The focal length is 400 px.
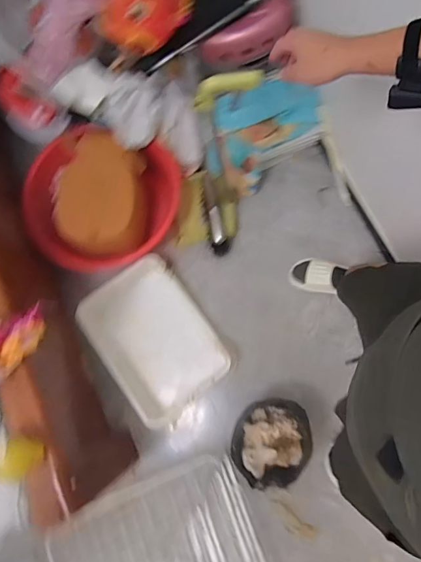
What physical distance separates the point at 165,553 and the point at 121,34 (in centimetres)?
162.7

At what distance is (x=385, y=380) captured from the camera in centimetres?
42.8

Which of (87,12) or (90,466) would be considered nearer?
(87,12)

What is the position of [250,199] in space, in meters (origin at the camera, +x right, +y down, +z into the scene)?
(0.172, -0.325, 1.554)

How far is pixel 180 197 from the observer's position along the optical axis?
5.300 ft

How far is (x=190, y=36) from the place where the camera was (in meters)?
1.203

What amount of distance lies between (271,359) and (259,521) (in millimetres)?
519

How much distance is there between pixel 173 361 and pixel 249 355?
0.276 meters

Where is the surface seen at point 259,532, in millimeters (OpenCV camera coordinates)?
(178, 818, 1392)

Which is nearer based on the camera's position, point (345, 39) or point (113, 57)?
point (345, 39)

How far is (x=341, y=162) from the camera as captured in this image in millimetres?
1488

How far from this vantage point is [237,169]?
145.5cm

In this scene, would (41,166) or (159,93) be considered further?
(41,166)

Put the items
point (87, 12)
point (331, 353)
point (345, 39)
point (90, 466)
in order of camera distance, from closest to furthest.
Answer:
point (345, 39) → point (87, 12) → point (90, 466) → point (331, 353)

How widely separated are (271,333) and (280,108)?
817 mm

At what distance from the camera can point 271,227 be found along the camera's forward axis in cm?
156.3

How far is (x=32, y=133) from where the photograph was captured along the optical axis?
66.16 inches

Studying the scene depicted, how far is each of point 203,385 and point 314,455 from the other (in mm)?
447

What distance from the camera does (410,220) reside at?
1.084m

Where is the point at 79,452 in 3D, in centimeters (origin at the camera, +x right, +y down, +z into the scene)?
(-38.0, 51.1, 134.8)

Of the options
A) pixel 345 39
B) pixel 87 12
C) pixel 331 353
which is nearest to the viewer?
pixel 345 39

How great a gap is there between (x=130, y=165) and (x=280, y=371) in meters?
0.940

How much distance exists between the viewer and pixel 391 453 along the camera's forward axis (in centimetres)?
38.8
